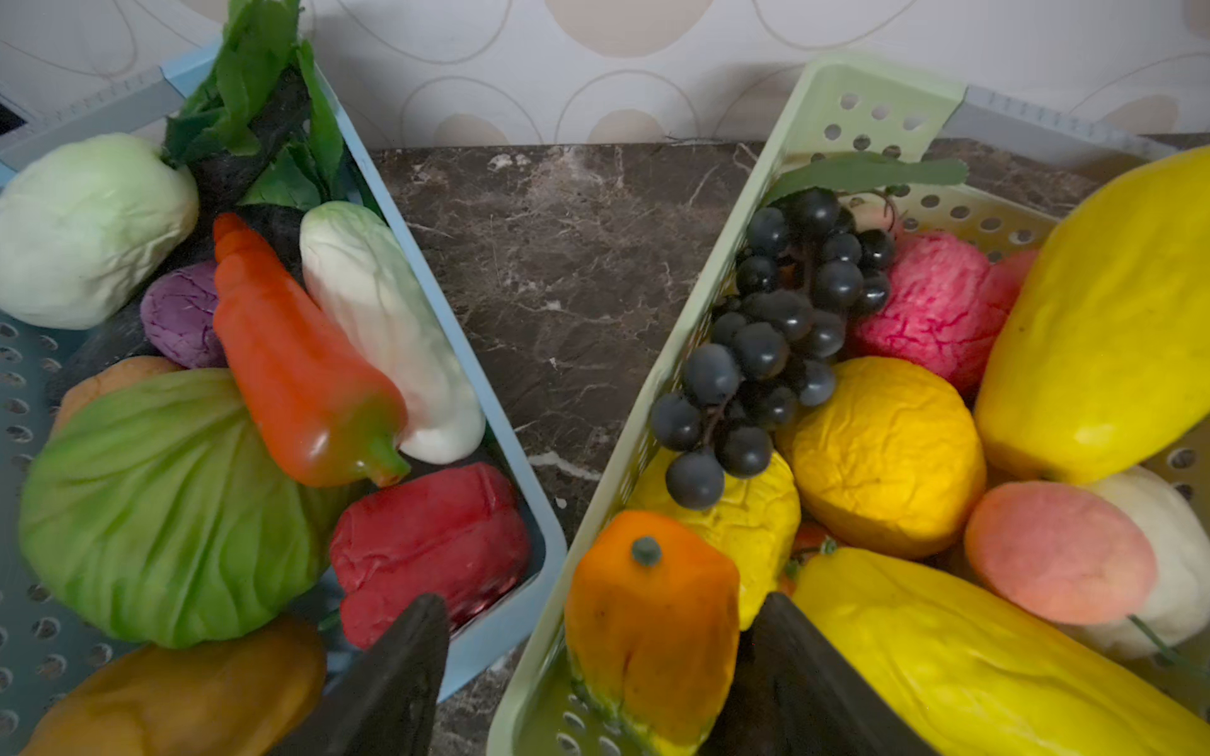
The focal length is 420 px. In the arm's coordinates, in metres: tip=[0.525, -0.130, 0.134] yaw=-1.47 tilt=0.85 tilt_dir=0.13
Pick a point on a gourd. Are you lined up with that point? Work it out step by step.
Gourd: pixel (644, 615)
Where the gripper would land, going straight down: (597, 621)
Error right in the image ≈ 0.011 m
Error up in the image ≈ 0.002 m
Image right, in the arm's axes = (cos(yaw), sin(yaw)) = (cos(-1.47), sin(-1.47)) = (0.101, -0.995)
Image up, in the arm's axes = (-sin(yaw), cos(yaw)) = (0.995, 0.101)
Move = error right × image right + error up × image up = 0.011 × (0.101, -0.995) + 0.002 × (0.995, 0.101) = (0.003, -0.011) m
Goal = tip + move = (0.525, -0.130) + (0.003, -0.011) = (0.528, -0.141) m
Length of the move = √(0.003² + (-0.011)²) = 0.011 m
Lined up (within 0.02 m)? 0.011 < 0.02, so yes
